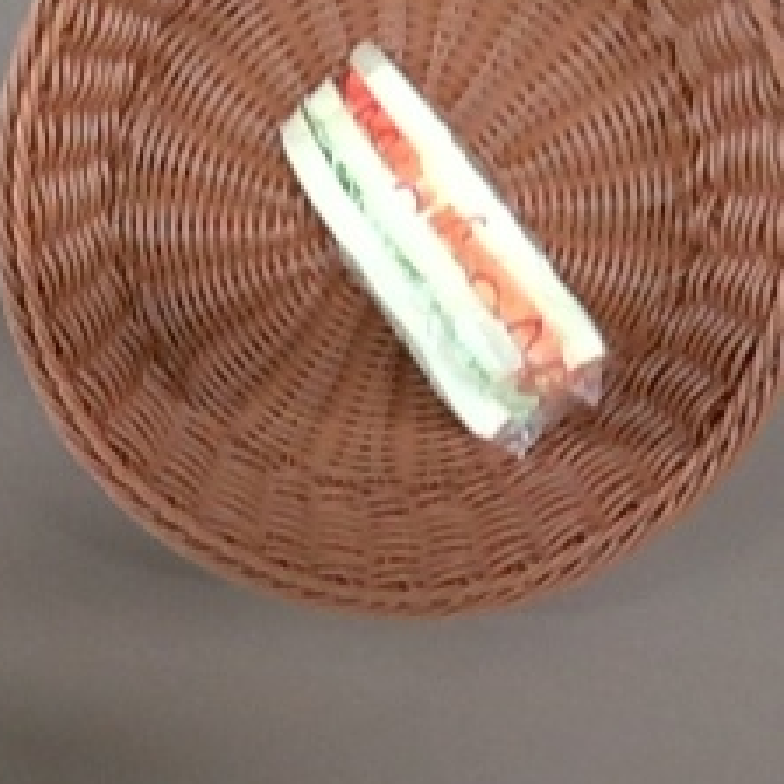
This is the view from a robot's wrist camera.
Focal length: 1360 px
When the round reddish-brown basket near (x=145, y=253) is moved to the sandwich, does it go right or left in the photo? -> Right.
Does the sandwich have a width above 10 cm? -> No.
